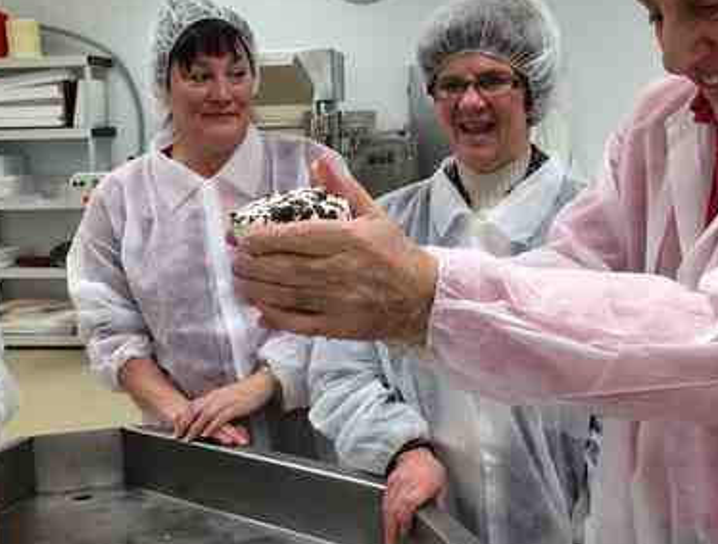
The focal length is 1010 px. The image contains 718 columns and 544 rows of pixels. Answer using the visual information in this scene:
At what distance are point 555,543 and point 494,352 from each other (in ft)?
2.47

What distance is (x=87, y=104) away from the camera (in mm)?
5381

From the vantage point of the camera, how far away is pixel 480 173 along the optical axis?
1.81 metres

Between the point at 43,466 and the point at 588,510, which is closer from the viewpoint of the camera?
the point at 588,510

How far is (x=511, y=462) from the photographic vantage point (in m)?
1.52

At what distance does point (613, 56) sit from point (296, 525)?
14.5 feet

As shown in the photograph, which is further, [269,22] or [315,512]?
[269,22]

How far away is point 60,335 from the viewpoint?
18.0 ft

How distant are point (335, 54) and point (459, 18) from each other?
10.5 ft

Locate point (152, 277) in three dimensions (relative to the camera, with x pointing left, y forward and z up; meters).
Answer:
(0.42, 2.02, -0.01)

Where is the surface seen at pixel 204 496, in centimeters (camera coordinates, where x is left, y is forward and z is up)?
(26, 166, -37)

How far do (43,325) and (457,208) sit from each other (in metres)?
4.17

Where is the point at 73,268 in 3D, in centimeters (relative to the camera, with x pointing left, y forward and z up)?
(61, 214, 1)

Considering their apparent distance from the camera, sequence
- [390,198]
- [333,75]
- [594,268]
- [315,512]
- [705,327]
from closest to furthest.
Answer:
[705,327]
[594,268]
[315,512]
[390,198]
[333,75]

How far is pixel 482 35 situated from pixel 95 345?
0.97 m

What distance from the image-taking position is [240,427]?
1.84 metres

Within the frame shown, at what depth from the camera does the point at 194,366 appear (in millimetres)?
2008

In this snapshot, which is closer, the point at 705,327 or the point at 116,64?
the point at 705,327

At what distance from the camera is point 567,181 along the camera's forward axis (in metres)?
1.82

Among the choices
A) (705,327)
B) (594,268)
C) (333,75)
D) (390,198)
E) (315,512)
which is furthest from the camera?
(333,75)

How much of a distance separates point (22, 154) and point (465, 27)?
177 inches

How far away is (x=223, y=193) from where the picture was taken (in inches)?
80.5

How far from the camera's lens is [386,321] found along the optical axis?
896 mm
